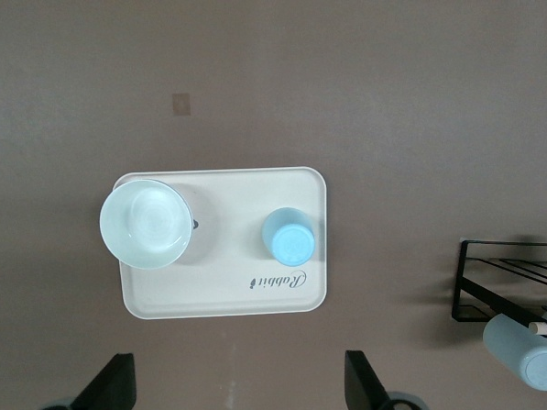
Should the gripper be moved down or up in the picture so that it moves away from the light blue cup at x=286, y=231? down
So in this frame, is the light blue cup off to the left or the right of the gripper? right
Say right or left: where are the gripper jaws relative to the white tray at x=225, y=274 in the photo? right
